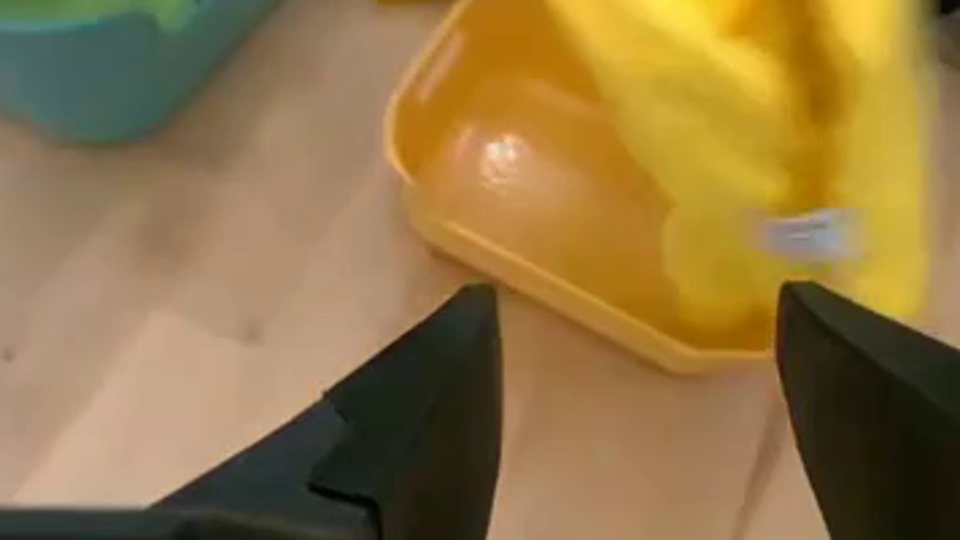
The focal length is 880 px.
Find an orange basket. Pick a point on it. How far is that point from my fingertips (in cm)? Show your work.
Where the fingertips would meet: pixel (638, 337), depth ≈ 11.0 cm
Orange basket: pixel (524, 206), depth ≈ 45.3 cm
Forward = object depth − fingertip depth = 45.3 − 11.0 = 34.3 cm
Right of the fingertips ≈ -2.7 cm
Down from the fingertips ≈ -0.8 cm
Straight-line distance = √(forward² + right² + down²) = √(34.3² + (-2.7)² + (-0.8)²) = 34.4 cm
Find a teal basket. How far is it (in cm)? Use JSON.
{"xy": [39, 66], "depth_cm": 34.0}
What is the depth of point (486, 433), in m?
0.09
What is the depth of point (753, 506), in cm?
41.1
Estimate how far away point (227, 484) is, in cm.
6.1
